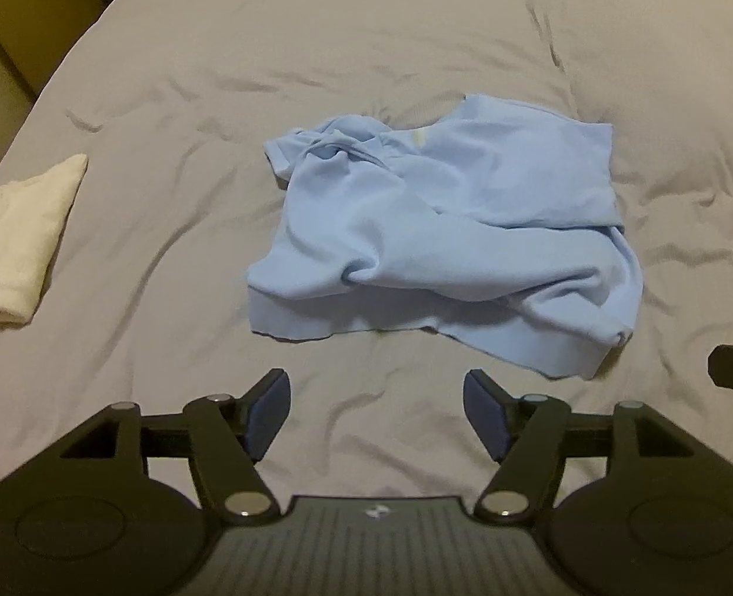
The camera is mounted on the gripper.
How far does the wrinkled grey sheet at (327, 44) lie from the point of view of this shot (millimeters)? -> The wrinkled grey sheet at (327, 44) sits about 693mm away.
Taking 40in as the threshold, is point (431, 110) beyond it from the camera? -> No.
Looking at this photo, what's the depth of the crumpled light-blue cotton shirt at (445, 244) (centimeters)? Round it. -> Looks like 40cm.
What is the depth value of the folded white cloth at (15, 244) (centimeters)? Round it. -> Estimated at 53cm.
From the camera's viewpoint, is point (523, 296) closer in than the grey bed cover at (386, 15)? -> Yes.
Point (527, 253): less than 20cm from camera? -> No.
